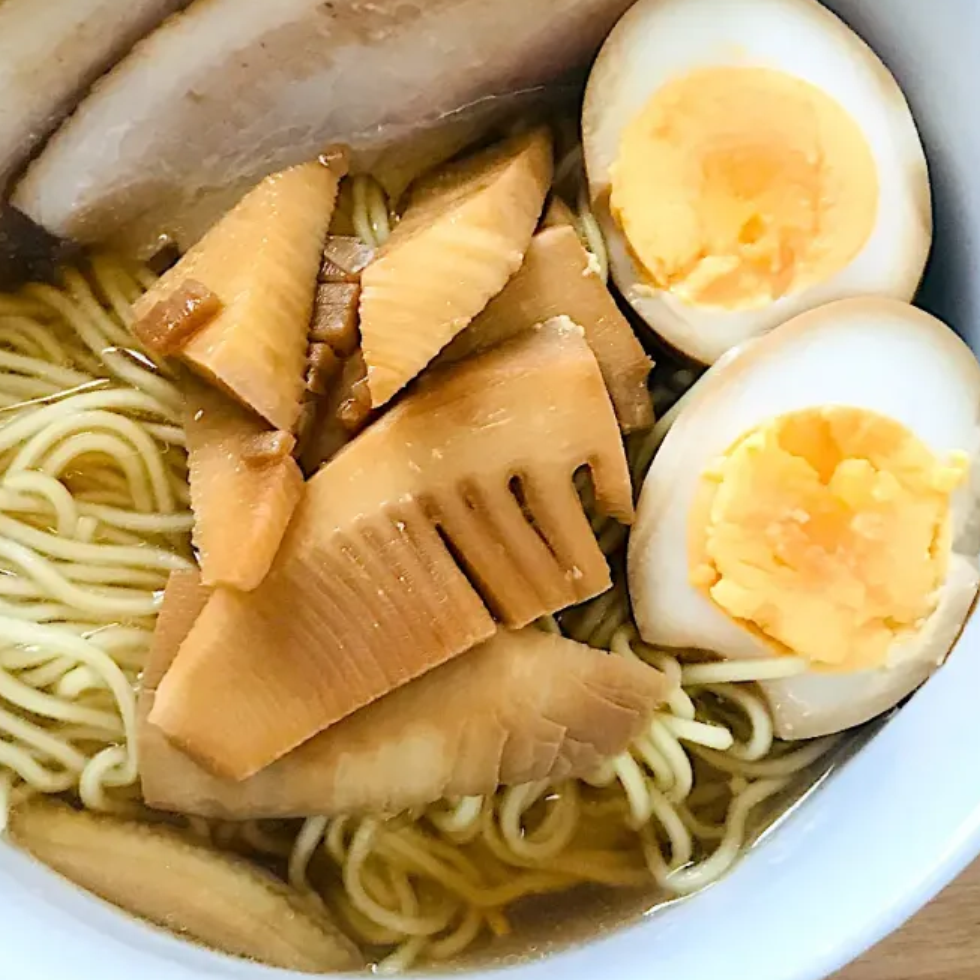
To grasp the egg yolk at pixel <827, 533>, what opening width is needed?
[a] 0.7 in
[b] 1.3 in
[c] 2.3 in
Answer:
[b] 1.3 in
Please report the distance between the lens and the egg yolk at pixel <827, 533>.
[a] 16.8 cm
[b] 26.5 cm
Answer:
[b] 26.5 cm
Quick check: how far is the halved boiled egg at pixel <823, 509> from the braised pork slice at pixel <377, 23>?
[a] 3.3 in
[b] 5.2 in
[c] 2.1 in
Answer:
[a] 3.3 in
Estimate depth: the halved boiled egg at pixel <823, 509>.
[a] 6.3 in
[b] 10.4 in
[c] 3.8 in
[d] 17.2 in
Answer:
[b] 10.4 in
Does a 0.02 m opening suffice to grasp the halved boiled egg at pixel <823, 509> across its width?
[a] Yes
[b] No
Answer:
[b] No
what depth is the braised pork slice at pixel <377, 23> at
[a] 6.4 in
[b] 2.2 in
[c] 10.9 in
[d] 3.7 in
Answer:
[c] 10.9 in
